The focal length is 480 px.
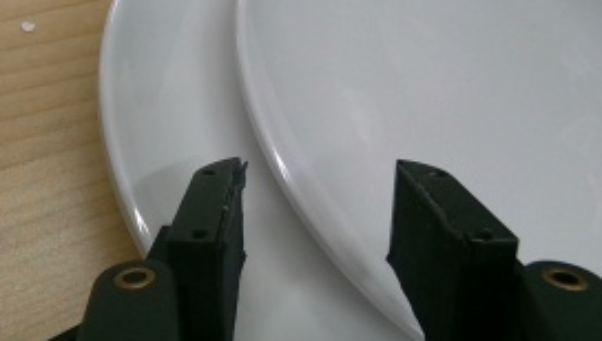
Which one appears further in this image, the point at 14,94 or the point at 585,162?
the point at 585,162

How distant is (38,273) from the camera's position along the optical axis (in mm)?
106

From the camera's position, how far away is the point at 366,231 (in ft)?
0.369

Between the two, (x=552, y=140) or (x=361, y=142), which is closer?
(x=361, y=142)

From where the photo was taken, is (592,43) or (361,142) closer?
(361,142)

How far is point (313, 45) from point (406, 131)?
0.041 metres

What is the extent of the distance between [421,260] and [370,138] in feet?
0.215

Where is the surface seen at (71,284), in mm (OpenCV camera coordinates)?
(-53, 26, 108)

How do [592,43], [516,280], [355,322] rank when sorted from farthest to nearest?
[592,43] → [355,322] → [516,280]

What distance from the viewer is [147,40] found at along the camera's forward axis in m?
0.116

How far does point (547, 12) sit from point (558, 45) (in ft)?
0.055

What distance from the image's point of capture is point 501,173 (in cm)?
17.1

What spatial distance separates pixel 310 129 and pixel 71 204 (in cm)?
6.3

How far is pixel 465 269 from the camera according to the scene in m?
0.070

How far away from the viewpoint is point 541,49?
0.677ft

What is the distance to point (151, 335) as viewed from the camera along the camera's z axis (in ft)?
0.185

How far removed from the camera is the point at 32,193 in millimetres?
113

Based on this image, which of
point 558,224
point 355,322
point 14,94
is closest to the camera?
point 355,322

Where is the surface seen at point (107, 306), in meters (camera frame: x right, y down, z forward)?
(-0.025, 0.018, 0.061)

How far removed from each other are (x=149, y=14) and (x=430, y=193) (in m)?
0.084

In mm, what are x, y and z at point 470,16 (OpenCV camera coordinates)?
(69, -63, 199)

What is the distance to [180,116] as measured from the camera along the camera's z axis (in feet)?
0.360

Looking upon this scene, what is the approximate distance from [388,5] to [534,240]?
97mm
